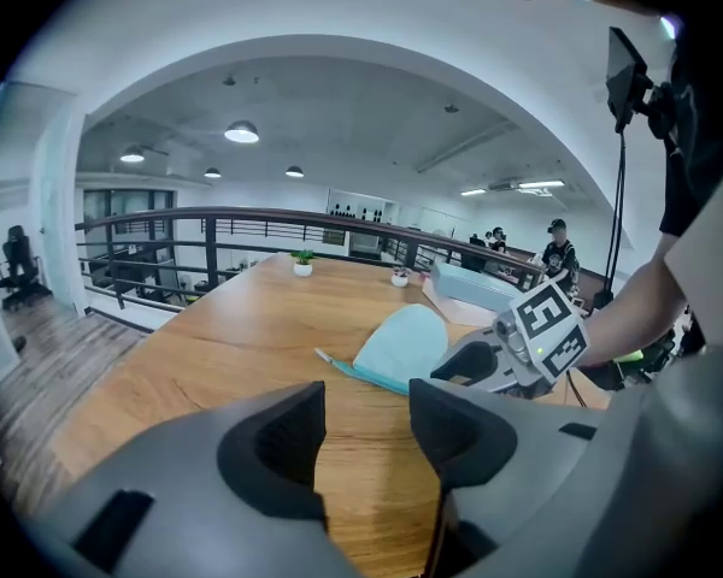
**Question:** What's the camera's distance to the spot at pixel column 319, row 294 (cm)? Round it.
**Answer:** About 50 centimetres

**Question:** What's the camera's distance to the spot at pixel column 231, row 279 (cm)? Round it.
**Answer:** About 48 centimetres

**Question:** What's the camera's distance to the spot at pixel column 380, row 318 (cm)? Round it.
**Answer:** About 43 centimetres

